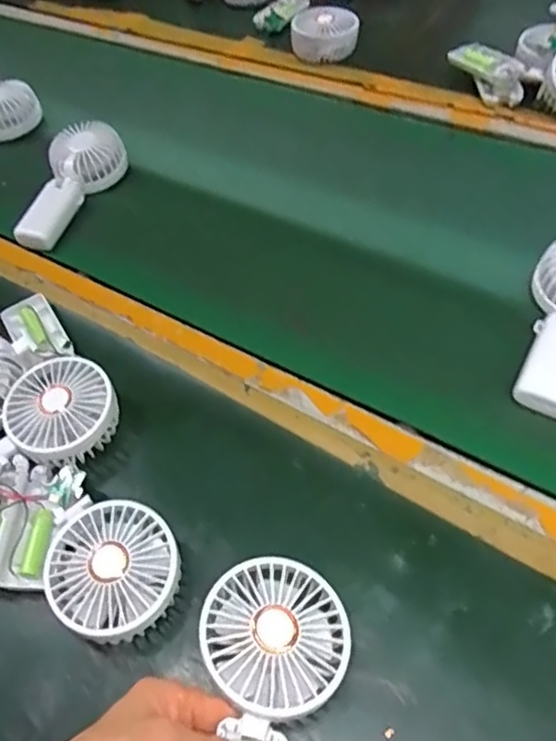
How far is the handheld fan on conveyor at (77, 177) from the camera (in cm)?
70.0
